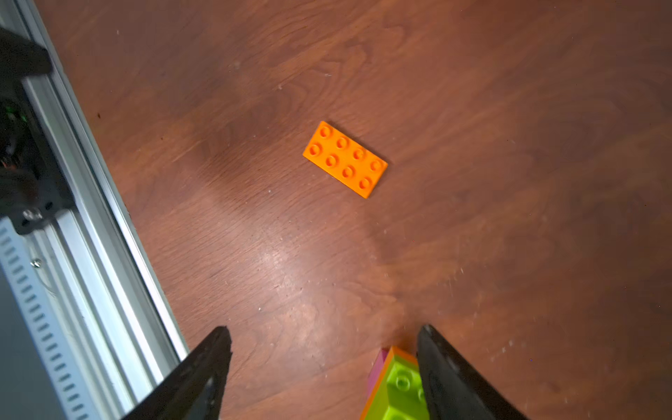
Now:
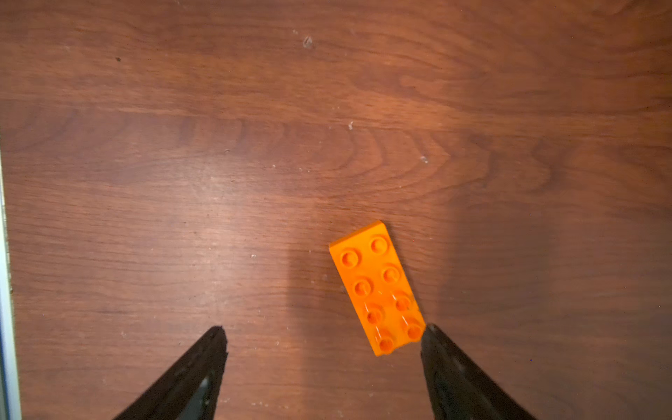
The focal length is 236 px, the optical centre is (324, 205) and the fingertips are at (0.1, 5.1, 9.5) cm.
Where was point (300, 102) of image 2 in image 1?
[250, 94]
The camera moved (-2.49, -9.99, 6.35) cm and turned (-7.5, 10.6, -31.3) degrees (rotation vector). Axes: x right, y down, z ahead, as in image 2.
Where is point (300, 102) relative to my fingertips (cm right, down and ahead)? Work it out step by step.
In image 1: (250, 94)
Lens distortion: small
Corrected for the turn = (250, 94) rotated by (7.5, -10.6, 31.3) degrees = (282, 8)
Disparity in y = 8 − 102 = -94 px
Pixels from centre = 8 − 205 = -197 px
Depth = (focal length × move down − pixels from centre × move ahead) ÷ disparity = (236 × (-9.99) − (-197) × 6.35) ÷ (-94) = (-2357.64 − (-1250.95)) ÷ (-94) = -1106.69 ÷ (-94) = 11.8 cm
Right of the camera ≈ -1.2 cm
Down from the camera ≈ -4.8 cm
From the fingertips = (right, down, depth) − fingertips = (-1.2, -4.8, 11.8) − (0.1, 5.1, 9.5) = (-1.3, -9.9, 2.3) cm
Between the fingers? no
